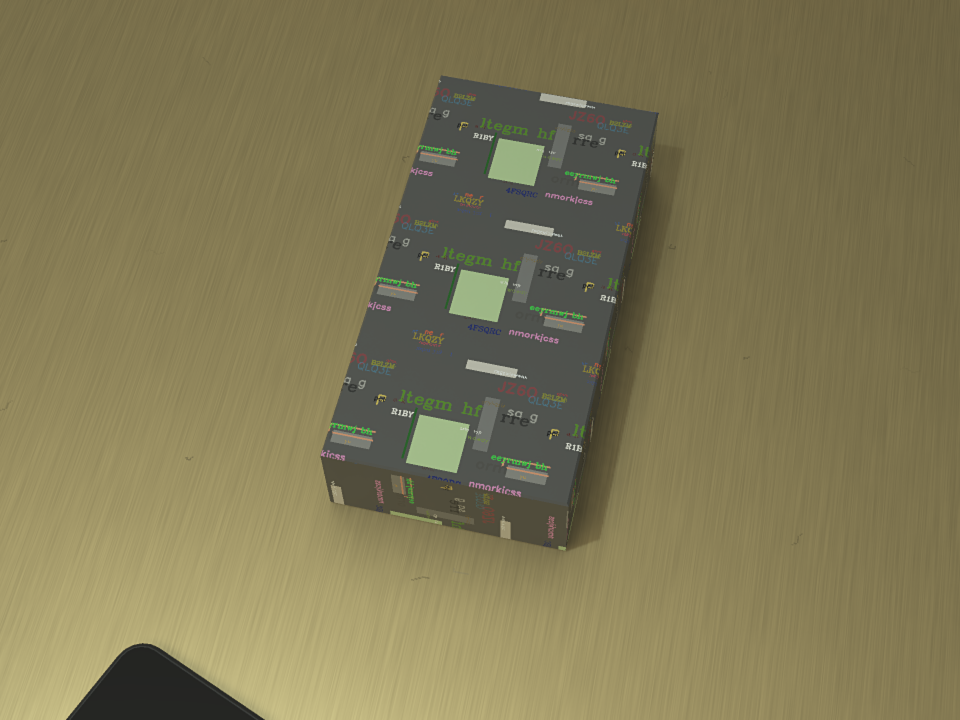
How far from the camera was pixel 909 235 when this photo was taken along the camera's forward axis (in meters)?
0.664

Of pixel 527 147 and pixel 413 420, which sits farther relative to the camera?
pixel 527 147

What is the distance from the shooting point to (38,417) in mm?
629

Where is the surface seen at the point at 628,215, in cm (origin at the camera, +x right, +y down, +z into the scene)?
(5.6, -5.5, 62.4)

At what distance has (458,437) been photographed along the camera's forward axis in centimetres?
57.7

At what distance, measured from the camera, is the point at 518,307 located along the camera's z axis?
0.604 m

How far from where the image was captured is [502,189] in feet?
2.071

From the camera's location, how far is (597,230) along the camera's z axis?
2.037 feet

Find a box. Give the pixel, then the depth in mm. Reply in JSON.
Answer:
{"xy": [494, 314], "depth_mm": 603}

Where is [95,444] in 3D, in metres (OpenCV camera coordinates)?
(-0.145, 0.032, 0.622)

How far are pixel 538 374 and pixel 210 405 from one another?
0.131 meters

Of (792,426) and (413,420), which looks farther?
(792,426)

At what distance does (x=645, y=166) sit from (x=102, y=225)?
0.728ft

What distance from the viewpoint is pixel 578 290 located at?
0.607 meters

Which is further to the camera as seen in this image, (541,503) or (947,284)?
(947,284)

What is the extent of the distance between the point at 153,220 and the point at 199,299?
4.4cm

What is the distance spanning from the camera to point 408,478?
57.5 centimetres

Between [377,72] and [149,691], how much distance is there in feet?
0.944
